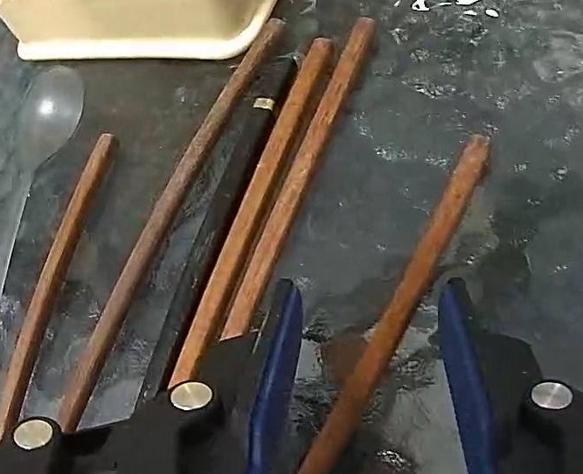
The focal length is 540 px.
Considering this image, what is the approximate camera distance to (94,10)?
0.189 metres

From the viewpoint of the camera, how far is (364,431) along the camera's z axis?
0.401 ft

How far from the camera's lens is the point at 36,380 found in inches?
5.88

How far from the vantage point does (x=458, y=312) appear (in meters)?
0.103

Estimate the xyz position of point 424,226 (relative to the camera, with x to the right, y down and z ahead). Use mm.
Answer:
(36, -2, 142)

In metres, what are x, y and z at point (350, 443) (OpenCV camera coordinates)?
(0.013, 0.050, 0.122)

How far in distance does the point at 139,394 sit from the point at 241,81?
0.348 ft

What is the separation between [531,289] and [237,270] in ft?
0.256

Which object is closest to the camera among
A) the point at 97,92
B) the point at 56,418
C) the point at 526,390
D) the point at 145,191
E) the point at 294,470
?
the point at 526,390

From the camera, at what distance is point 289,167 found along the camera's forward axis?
16.0 cm

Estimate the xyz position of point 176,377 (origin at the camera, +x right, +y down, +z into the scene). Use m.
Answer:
(-0.030, 0.036, 0.133)

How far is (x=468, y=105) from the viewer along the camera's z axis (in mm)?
156

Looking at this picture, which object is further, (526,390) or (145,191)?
(145,191)

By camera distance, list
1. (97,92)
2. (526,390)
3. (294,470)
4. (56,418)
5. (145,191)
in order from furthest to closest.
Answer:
(97,92)
(145,191)
(56,418)
(294,470)
(526,390)

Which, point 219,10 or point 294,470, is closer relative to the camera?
point 294,470

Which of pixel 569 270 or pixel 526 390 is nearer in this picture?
pixel 526 390

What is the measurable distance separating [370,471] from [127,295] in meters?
0.083

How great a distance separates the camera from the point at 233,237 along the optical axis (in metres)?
0.151

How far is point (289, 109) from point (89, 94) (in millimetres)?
92

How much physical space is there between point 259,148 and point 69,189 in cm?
7.2

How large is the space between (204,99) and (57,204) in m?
0.065

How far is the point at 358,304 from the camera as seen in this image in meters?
0.137

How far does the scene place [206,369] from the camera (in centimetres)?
9.4
